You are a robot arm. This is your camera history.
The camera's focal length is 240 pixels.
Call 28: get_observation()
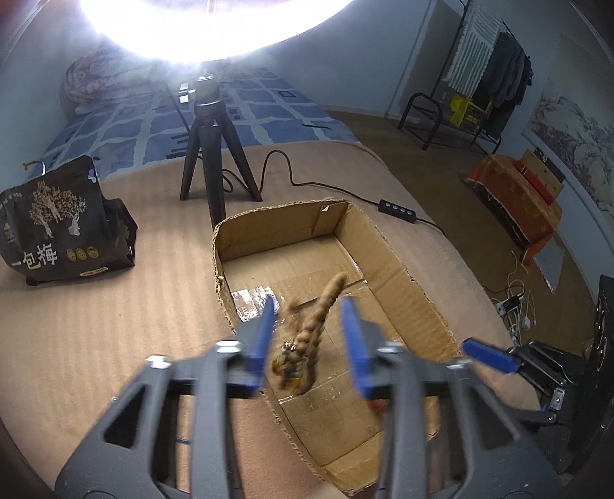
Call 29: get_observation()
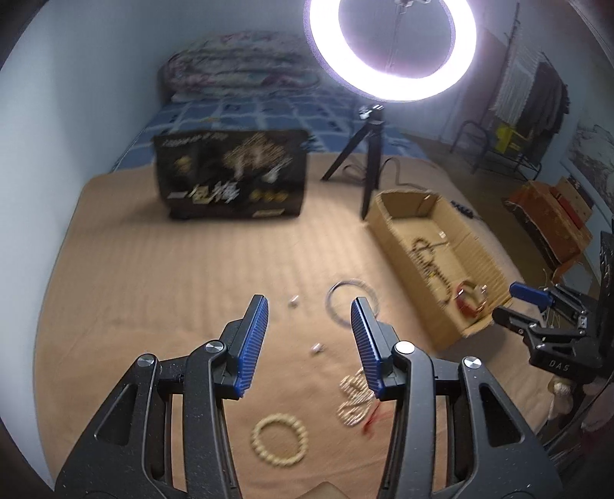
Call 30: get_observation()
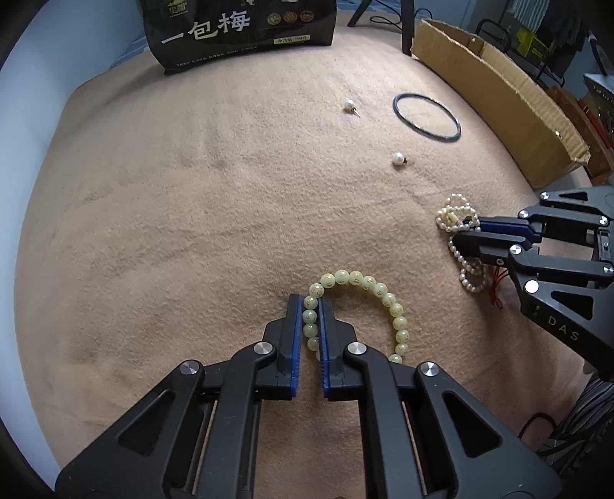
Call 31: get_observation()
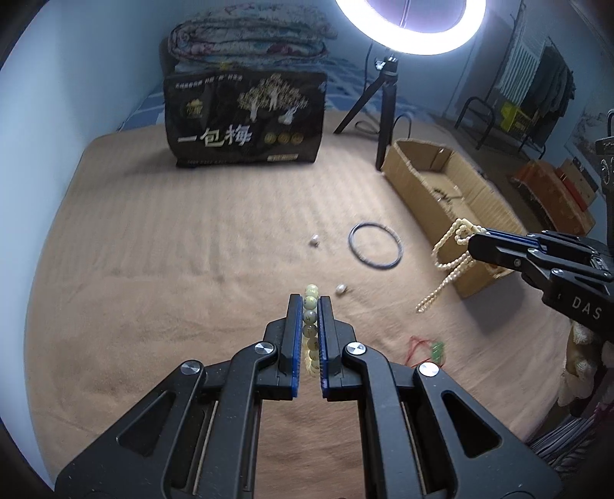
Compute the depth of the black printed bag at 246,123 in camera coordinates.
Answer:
About 0.301 m.
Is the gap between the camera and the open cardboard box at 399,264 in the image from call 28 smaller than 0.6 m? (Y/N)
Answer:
Y.
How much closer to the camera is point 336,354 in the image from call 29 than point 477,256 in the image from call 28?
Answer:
0.637 m.
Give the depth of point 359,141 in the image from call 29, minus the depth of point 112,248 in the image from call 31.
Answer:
0.167 m.
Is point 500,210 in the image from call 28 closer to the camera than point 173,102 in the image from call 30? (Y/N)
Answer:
N.
